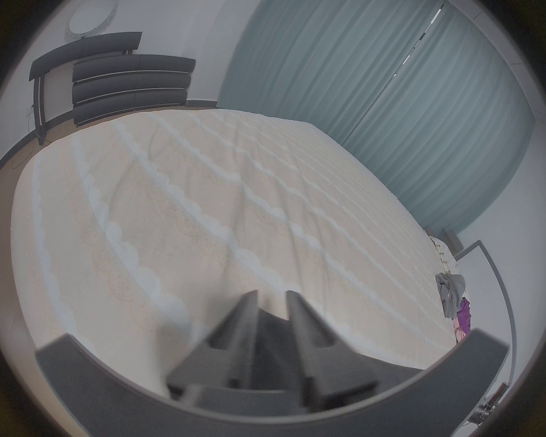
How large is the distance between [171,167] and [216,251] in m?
0.124

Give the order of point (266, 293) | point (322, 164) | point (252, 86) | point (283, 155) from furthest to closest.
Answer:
point (252, 86) > point (322, 164) > point (283, 155) > point (266, 293)

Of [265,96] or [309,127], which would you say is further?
[265,96]

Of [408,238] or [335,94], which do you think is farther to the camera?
[335,94]

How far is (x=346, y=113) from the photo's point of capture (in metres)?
1.082

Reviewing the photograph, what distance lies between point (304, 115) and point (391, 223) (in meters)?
1.353

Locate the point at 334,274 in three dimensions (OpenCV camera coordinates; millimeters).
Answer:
(79, 72, 176)

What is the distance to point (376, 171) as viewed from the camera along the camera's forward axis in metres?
1.204

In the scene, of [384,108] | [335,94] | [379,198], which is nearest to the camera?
[379,198]

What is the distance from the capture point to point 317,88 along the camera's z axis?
107.7 centimetres

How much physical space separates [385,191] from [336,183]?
0.718 metres

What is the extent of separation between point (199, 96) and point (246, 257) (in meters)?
2.132

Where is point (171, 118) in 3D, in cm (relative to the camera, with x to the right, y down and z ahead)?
(-20.3, -20.0, 22.4)

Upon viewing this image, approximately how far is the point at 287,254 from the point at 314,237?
0.060 m

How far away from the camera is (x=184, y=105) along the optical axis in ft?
4.227

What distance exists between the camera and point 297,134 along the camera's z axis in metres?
0.559

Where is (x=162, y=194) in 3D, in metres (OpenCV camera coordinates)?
(-0.115, -0.025, 0.132)

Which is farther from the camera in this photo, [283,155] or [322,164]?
[322,164]

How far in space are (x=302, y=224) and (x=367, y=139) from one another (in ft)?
4.676

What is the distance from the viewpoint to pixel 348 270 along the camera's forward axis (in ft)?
0.628

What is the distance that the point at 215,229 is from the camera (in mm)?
138

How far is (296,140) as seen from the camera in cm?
47.9

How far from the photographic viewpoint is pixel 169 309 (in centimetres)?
8.1
